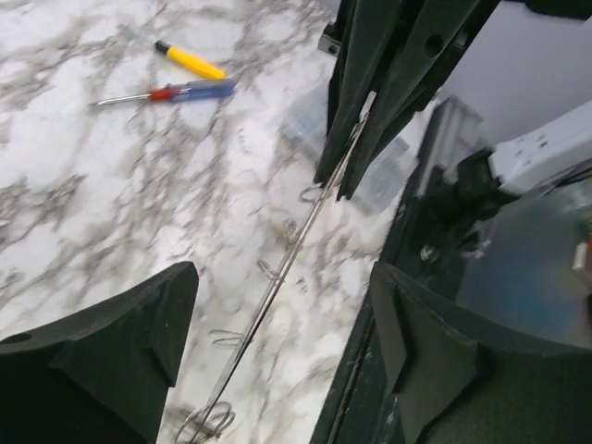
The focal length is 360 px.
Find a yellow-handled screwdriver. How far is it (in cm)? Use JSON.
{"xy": [190, 62], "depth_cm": 50.6}
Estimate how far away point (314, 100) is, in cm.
55.1
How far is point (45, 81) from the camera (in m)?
0.426
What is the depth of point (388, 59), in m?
0.175
